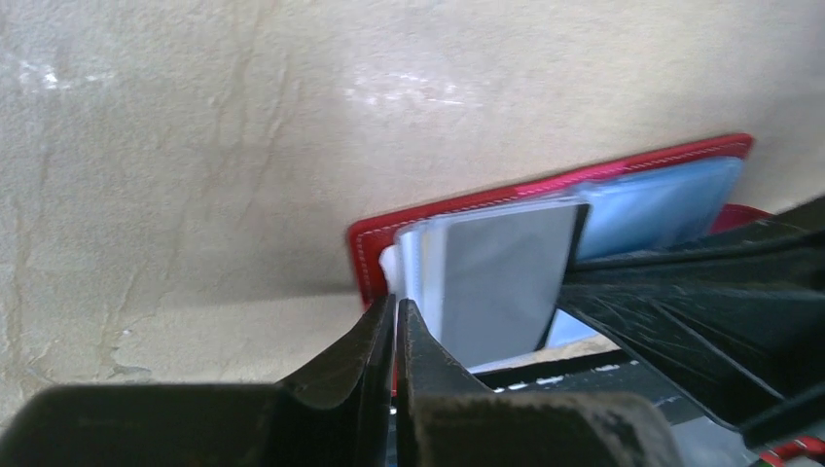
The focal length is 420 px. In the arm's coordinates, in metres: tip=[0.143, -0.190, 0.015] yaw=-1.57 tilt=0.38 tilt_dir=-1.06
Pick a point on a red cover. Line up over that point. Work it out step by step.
Red cover: pixel (371, 233)
Where the gripper would land: (388, 286)
Gap right in the image ≈ -0.006 m
Gap up in the image ≈ 0.028 m
Image right, in the arm's axes = (cos(yaw), sin(yaw)) = (cos(-1.57), sin(-1.57)) = (0.001, -1.000)
Image up, in the arm's axes = (-sin(yaw), cos(yaw)) = (1.000, 0.001)
Move = gap right · image right + gap up · image up = -0.006 · (0.001, -1.000) + 0.028 · (1.000, 0.001) = (0.028, 0.006) m
New position = tip + move = (0.143, -0.190) + (0.028, 0.006) = (0.171, -0.184) m
Length of the move = √(0.028² + 0.006²) = 0.029 m
Lined up before the move (within 0.02 m)? 0.029 ≥ 0.02, so no
